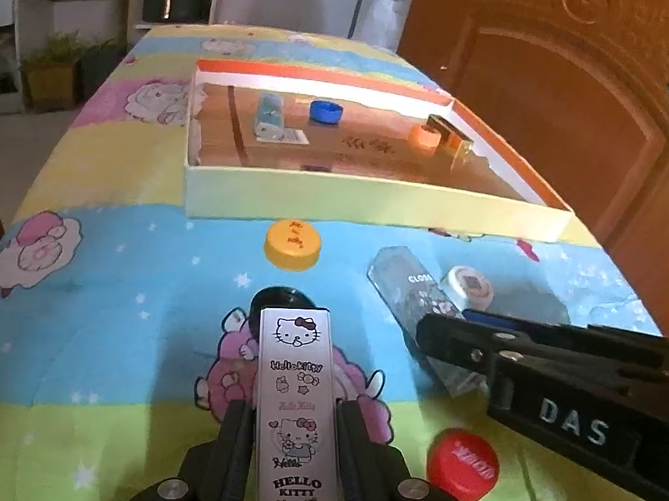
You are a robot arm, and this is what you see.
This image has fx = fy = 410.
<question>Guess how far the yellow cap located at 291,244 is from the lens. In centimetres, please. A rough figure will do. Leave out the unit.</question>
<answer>21</answer>
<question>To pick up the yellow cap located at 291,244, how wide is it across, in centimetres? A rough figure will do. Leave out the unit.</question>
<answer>3</answer>
